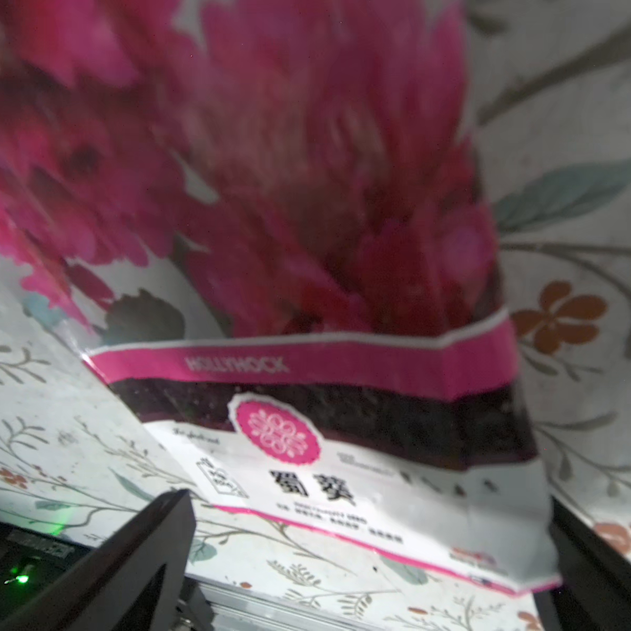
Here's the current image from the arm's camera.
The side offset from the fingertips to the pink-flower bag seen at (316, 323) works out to 0.009 m left.
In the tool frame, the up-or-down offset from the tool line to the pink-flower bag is 0.053 m up.
